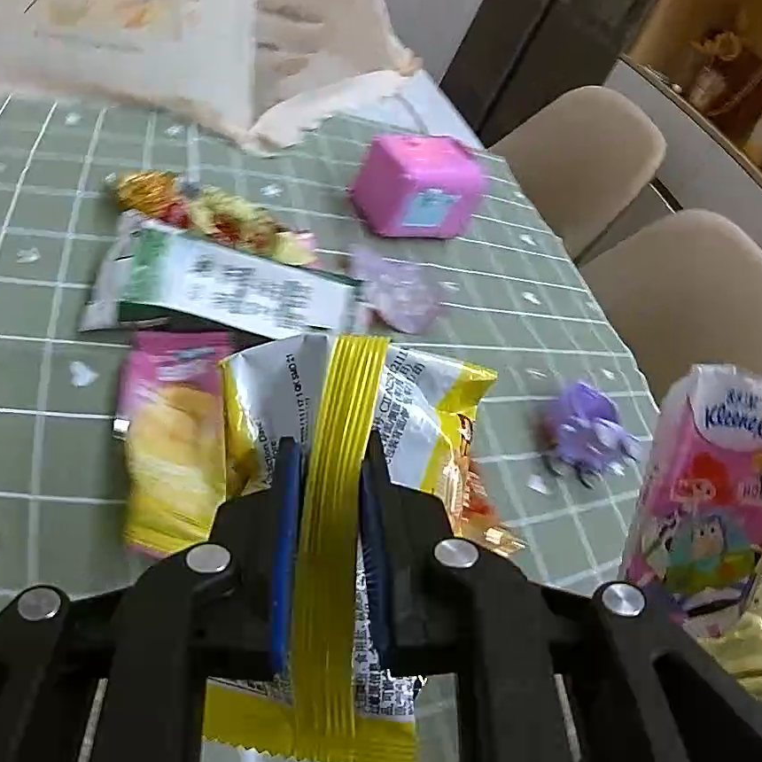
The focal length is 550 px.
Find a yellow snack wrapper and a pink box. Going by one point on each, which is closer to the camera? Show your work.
Yellow snack wrapper: pixel (336, 708), depth ≈ 8.9 cm
Pink box: pixel (419, 183), depth ≈ 42.8 cm
Compare the depths: 8.9 < 42.8
Closer to the camera: yellow snack wrapper
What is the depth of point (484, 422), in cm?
36.9
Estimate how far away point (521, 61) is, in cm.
160.7
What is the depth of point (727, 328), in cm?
69.1
